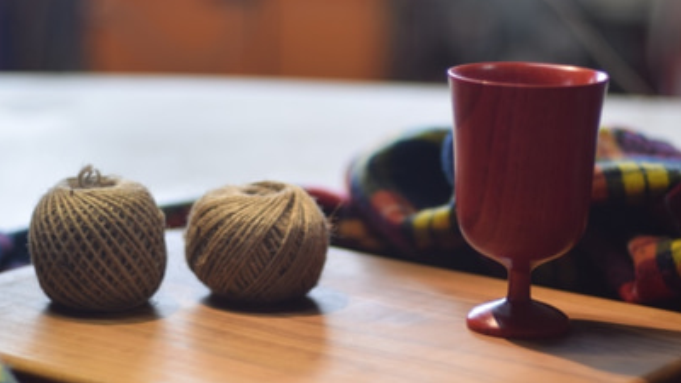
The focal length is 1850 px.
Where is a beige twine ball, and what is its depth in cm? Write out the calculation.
Location: (257, 242)
Opposite edges: (186, 239), (327, 245)
Size in the image = √((327 − 186)² + (245 − 239)²) = 141 px
True size ≈ 7.5 cm
Depth = focal length × true size / size in the image = 1850 × 7.5 / 141 = 98.4 cm
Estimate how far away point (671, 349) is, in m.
0.94
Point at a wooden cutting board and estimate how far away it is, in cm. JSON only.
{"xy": [356, 363], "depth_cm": 91.0}
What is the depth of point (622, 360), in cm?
91.7
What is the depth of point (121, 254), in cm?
97.2
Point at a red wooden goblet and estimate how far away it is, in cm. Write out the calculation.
Location: (523, 176)
Opposite edges: (516, 336), (530, 63)
Size in the image = √((530 − 516)² + (336 − 63)²) = 273 px
True size ≈ 13.7 cm
Depth = focal length × true size / size in the image = 1850 × 13.7 / 273 = 92.8 cm
